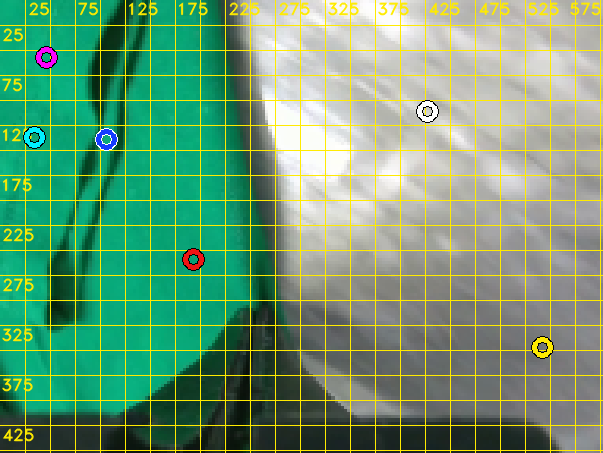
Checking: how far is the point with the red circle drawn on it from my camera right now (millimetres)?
About 145 millimeters

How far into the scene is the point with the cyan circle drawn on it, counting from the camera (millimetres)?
About 151 millimeters

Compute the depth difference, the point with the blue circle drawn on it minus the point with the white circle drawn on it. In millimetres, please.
About 31 millimeters

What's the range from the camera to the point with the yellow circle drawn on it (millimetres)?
About 119 millimeters

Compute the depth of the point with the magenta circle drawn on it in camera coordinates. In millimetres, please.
About 139 millimeters

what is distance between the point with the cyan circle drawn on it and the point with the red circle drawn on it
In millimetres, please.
About 59 millimeters

